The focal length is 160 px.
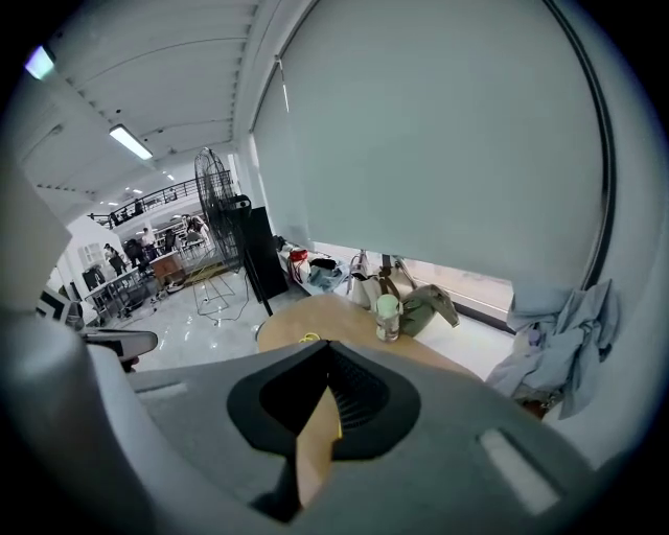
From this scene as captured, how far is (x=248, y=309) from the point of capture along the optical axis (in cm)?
164.0

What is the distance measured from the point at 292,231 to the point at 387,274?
4.977ft

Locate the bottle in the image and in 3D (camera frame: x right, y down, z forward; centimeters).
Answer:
(387, 315), at (17.9, 16.4, 46.9)

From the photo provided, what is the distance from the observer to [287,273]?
1982 millimetres

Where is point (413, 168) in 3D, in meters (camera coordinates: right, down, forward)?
(0.334, -0.380, 0.538)

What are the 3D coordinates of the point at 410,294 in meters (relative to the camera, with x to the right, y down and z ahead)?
(0.312, 0.122, 0.573)

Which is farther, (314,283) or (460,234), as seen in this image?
(314,283)

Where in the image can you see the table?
(315,319)

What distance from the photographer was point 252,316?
1525mm

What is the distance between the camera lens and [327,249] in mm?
1515

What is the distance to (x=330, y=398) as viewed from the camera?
0.363 meters

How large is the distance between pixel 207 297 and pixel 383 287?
8.450 ft

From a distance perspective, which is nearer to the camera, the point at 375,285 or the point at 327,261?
the point at 375,285

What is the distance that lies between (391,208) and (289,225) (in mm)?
1506

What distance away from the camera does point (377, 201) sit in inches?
29.27

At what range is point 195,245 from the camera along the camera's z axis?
3.681 metres

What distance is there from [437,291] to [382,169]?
58.7 centimetres

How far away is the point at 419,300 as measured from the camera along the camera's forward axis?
0.521 m

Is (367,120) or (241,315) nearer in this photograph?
(367,120)
